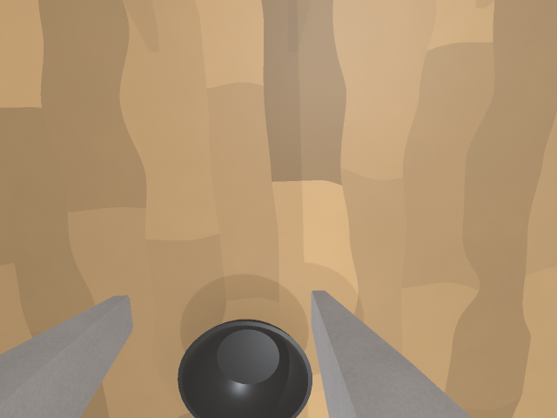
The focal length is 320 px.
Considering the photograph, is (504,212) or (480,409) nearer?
(504,212)

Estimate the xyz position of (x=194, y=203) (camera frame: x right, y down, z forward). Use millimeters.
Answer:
(-60, -4, 229)

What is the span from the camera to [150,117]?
216 mm

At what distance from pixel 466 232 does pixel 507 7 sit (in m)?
0.150

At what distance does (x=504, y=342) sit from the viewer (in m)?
0.257

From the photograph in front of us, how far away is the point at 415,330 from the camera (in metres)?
0.254

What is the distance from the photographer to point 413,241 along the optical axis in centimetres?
23.8

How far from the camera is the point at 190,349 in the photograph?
0.722 ft

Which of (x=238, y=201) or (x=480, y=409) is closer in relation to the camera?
(x=238, y=201)

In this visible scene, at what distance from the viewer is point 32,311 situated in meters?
0.245

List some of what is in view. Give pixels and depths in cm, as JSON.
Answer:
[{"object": "bowl", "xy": [244, 373], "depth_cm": 25.5}]

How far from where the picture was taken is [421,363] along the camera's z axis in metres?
0.260

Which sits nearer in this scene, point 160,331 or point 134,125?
point 134,125

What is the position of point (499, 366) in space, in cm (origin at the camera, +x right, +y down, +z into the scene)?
(18.2, 12.9, 26.2)

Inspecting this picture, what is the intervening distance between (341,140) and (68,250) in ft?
0.699

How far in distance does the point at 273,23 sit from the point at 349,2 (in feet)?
0.163

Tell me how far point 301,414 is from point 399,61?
28.3cm

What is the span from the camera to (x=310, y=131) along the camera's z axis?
21.9 cm
